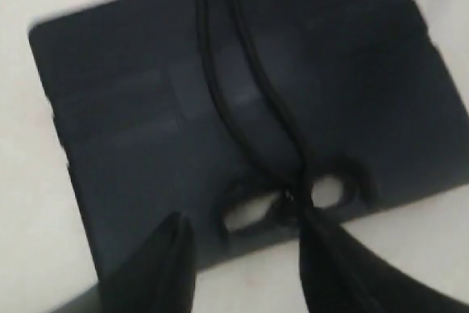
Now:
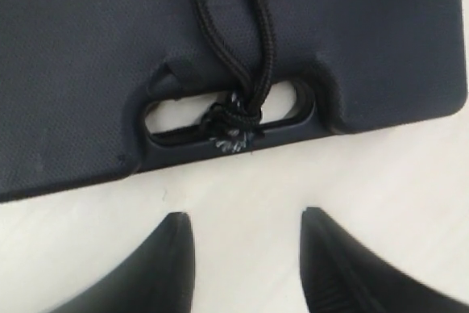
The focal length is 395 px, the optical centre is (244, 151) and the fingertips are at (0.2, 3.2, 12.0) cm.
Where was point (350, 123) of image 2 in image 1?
[386, 198]
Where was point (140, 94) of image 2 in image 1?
[217, 199]
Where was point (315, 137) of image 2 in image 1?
[363, 215]
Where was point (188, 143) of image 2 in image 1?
[258, 232]
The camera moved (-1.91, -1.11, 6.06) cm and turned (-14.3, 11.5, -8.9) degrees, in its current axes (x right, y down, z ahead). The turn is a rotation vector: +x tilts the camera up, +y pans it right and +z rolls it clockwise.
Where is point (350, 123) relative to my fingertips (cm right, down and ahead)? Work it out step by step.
Match in image 1: (386, 198)
Lens distortion: small
Corrected for the turn = (386, 198) rotated by (14.3, -11.5, 8.9) degrees = (300, 113)
Parallax in x = 300 - 350 = -50 px
Pixels from centre = 300 - 244 = 56 px
Depth = (focal length · move right - pixels from centre · move ahead) / parallax = (395 · (-1.91) - 56 · 6.06) / (-50) = (-754.45 - 339.36) / (-50) = -1093.81 / (-50) = 21.9 cm
Right of the camera = (x - centre x) · depth / focal length = (350 - 244) · 21.9 / 395 = 5.9 cm
Down from the camera = (y - centre y) · depth / focal length = (123 - 151) · 21.9 / 395 = -1.6 cm
Offset = (right, down, depth) - fingertips = (5.9, -1.6, 21.9) - (0.2, 3.2, 12.0) = (5.7, -4.8, 9.9) cm
Between the fingers? no
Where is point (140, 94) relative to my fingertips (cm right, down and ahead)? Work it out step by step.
Match in image 1: (217, 199)
Lens distortion: small
Corrected for the turn = (217, 199) rotated by (14.3, -11.5, 8.9) degrees = (135, 89)
Parallax in x = 135 - 140 = -5 px, too small to triangulate
Depth ≈ 19.8 cm
Right of the camera = (x - centre x) · depth / focal length = (140 - 244) · 19.8 / 395 = -5.2 cm
Down from the camera = (y - centre y) · depth / focal length = (94 - 151) · 19.8 / 395 = -2.9 cm
Offset = (right, down, depth) - fingertips = (-5.2, -2.9, 19.8) - (0.2, 3.2, 12.0) = (-5.4, -6.1, 7.8) cm
Between the fingers? no
